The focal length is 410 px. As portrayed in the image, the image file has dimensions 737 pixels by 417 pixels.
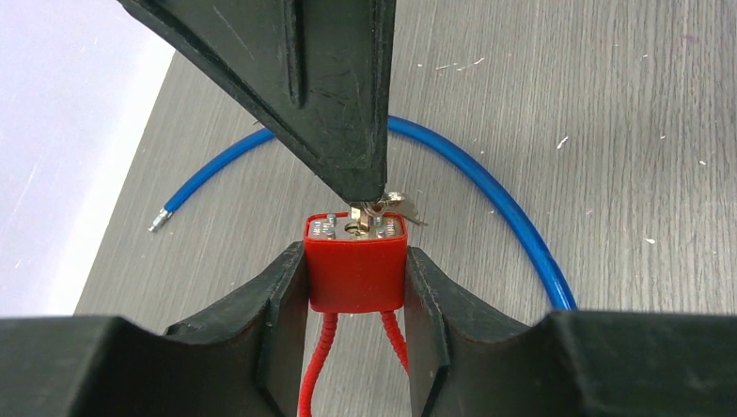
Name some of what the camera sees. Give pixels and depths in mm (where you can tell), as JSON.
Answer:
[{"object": "key", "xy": [396, 203], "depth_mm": 134}, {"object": "red padlock", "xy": [355, 283], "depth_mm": 134}, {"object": "red cable shackle", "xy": [316, 373]}]

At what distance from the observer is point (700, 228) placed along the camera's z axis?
207 millimetres

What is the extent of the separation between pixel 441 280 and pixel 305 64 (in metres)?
0.065

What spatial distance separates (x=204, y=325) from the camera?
74mm

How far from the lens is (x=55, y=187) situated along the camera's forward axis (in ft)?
1.617

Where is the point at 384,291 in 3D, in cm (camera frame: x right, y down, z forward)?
(0.5, 2.8, 13.6)

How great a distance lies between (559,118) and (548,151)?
0.078 ft

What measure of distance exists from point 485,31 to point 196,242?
333 millimetres

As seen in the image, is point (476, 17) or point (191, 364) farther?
point (476, 17)

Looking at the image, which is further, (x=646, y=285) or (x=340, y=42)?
(x=646, y=285)

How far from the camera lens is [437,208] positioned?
28.7cm

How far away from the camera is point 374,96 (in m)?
0.105

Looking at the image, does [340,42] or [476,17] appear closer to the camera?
[340,42]

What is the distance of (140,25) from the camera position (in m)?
0.569

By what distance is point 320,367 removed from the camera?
0.164 meters

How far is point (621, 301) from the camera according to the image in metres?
0.214

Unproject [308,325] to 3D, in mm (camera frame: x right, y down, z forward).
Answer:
(-45, 89, 309)

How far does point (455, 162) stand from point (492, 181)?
31 millimetres
